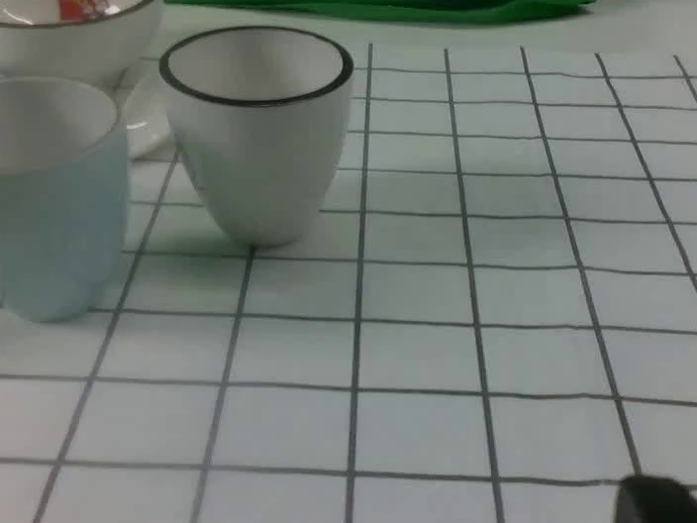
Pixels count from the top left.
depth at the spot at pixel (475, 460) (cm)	29.8
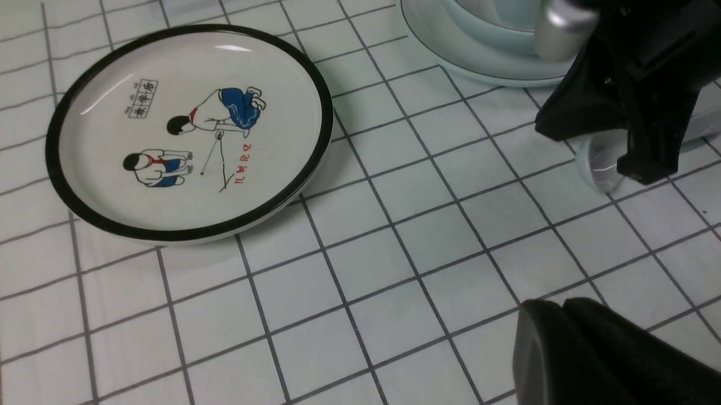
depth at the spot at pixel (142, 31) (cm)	42.3
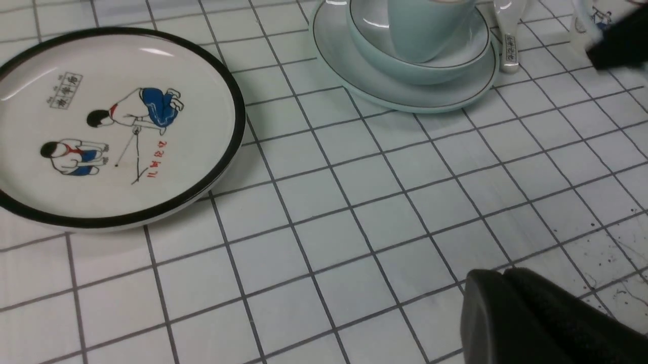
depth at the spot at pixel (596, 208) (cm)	38.2
